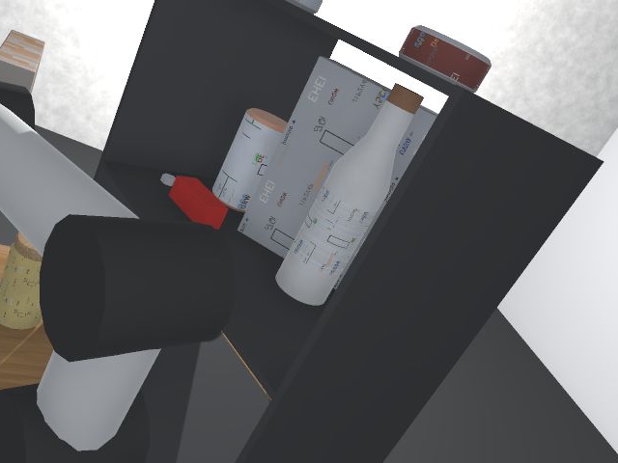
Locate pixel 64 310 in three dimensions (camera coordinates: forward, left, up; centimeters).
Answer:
(30.3, 14.4, -4.6)

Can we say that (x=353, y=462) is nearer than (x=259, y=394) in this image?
Yes

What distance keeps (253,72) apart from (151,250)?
444 mm

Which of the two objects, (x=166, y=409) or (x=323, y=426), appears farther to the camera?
(x=166, y=409)

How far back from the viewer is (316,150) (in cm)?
58.0

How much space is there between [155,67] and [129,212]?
12.08 inches

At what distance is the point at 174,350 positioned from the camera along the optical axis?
2.565 ft

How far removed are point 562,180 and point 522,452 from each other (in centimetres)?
223.8

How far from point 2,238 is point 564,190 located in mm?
1988

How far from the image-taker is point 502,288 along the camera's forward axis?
0.55 meters

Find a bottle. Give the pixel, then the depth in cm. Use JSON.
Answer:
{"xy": [347, 204], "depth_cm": 50.9}

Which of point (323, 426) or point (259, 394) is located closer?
point (323, 426)

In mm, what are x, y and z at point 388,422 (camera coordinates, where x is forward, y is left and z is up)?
(578, -85, -206)

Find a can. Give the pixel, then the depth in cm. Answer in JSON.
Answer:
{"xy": [445, 57], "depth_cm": 48.8}

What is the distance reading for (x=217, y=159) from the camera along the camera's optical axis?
0.73 meters

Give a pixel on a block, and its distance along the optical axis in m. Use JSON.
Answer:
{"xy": [197, 202], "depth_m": 0.589}

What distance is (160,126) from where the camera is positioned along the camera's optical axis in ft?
2.13

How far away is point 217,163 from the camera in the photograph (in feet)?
2.42

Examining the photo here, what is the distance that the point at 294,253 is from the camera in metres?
0.54

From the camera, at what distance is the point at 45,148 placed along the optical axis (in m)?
0.41

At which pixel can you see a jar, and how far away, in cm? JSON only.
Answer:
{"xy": [19, 287], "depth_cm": 64.5}
